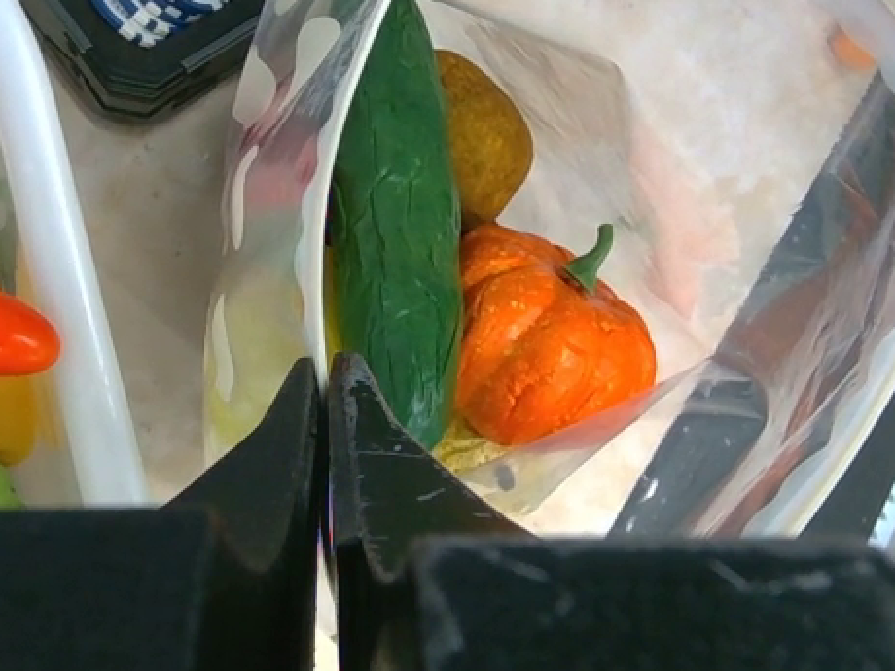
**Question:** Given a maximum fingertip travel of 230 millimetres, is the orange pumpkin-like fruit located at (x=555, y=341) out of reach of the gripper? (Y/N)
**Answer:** N

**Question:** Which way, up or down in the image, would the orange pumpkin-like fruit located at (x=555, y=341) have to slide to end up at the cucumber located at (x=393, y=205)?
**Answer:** up

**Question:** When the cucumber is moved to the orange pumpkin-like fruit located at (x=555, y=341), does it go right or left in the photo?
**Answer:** right

